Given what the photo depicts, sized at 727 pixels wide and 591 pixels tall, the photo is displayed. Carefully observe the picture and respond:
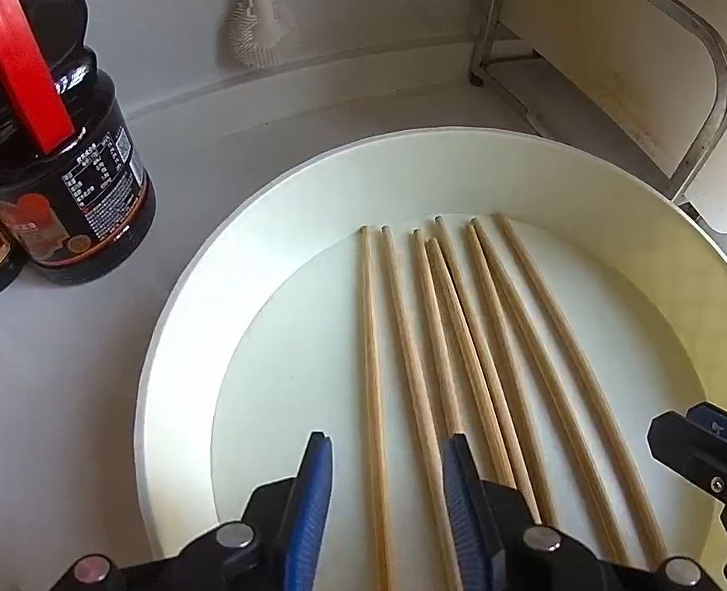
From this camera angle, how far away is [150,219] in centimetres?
29.6

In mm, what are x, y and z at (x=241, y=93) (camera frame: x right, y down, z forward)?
(-93, -154, 330)

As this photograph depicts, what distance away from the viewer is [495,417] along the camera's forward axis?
0.679 ft

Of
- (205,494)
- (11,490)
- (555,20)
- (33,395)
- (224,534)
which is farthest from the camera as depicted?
(555,20)

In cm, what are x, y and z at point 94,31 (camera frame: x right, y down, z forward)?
(-17.9, -17.6, 24.3)

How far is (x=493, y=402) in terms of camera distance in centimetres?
21.3

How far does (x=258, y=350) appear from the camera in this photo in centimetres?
22.8

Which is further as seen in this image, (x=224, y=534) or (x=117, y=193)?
(x=117, y=193)

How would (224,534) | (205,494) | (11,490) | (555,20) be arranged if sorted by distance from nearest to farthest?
(224,534), (205,494), (11,490), (555,20)

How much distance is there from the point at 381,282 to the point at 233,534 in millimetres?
182

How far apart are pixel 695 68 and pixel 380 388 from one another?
240mm

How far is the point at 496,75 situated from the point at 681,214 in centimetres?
22.4

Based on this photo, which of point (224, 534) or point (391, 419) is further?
point (391, 419)

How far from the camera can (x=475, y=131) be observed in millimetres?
234

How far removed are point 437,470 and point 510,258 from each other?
0.414 ft

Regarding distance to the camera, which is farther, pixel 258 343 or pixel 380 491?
pixel 258 343

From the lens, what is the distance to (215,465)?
0.20 meters

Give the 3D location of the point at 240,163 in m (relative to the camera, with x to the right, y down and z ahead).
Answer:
(-0.091, -0.097, 0.335)

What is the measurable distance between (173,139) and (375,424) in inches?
10.40

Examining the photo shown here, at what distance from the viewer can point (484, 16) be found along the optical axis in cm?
34.5

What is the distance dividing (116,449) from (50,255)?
125 millimetres

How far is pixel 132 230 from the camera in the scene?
0.917ft

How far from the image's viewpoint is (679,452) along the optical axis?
13.1 cm
